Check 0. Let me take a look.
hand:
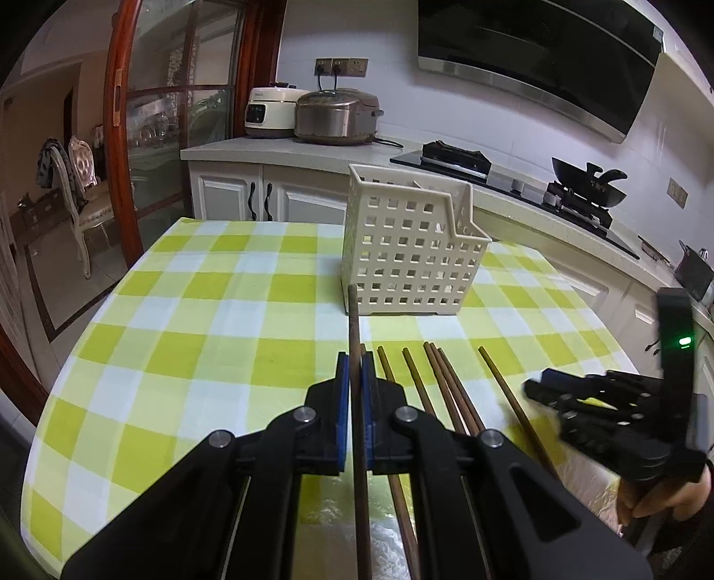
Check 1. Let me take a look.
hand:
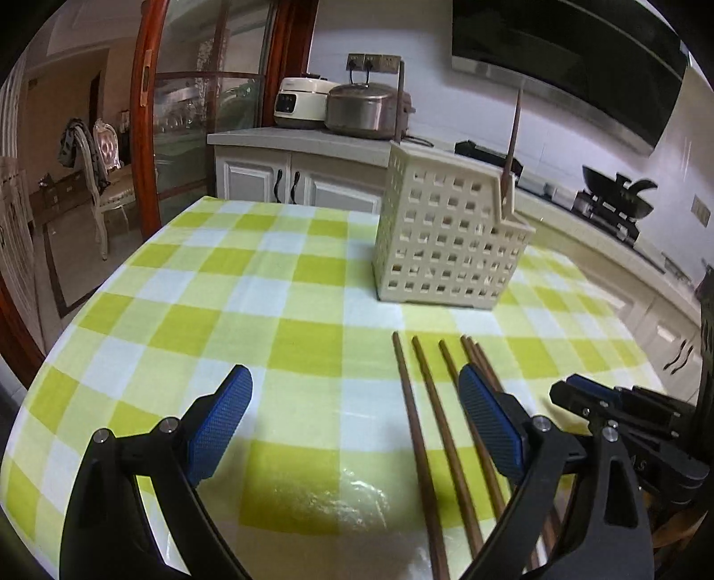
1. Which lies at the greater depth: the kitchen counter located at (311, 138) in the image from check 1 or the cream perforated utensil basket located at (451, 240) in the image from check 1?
kitchen counter
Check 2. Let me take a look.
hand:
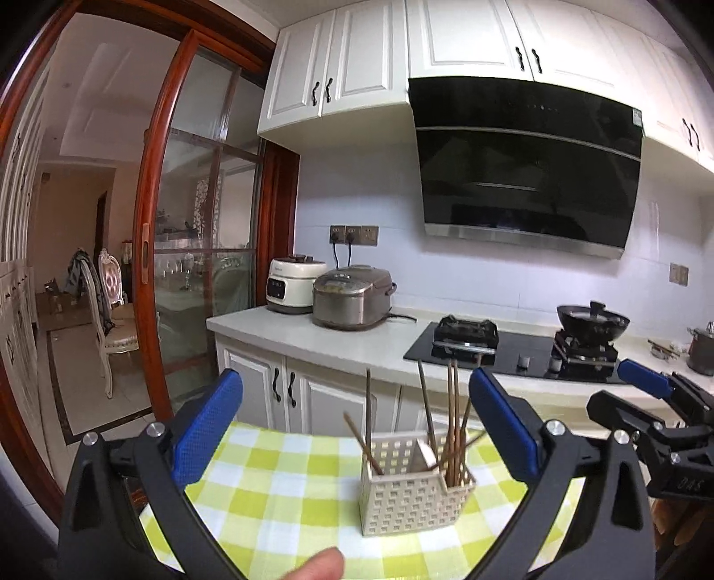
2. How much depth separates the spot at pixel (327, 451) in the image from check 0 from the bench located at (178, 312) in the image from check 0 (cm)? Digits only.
20.3
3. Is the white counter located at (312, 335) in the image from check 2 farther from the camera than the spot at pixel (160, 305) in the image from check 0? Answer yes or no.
yes
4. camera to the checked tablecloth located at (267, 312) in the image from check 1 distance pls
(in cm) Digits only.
24.2
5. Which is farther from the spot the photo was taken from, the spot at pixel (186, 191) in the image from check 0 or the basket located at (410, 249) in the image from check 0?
spot at pixel (186, 191) in the image from check 0
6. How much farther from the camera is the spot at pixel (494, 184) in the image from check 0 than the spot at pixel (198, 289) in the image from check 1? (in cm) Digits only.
36.9
